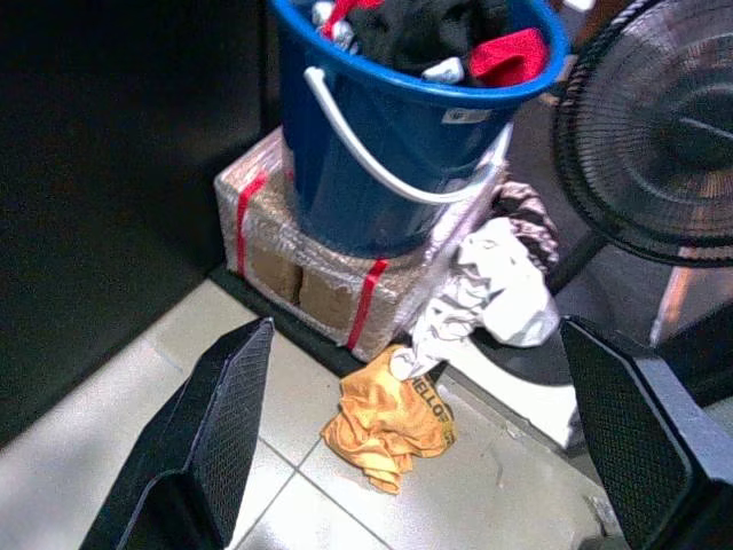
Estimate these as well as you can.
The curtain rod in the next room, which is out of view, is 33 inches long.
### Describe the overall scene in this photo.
A blue bucket filled with fabric items stands on a wrapped package with red strips, next to a black fan. White and patterned fabrics lie beside it, and a crumpled yellow-orange cloth rests on the pale tiled floor. Two dark gripper fingers reach in from the lower part of the view.

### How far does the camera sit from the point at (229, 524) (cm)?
Measured from the camera, the point at (229, 524) is 7.9 cm away.

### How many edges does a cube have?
A cube has 12 edges.

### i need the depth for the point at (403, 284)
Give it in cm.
The distance from the camera to the point at (403, 284) is 62.9 cm.

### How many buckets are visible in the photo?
There is one bucket in the photo.

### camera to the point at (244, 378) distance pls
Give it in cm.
The distance from the camera to the point at (244, 378) comes out to 9.2 cm.

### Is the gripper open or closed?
It is open.

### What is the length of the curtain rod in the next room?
The curtain rod is 33 inches long.

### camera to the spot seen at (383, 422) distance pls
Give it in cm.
From the lens, the spot seen at (383, 422) is about 75.2 cm away.

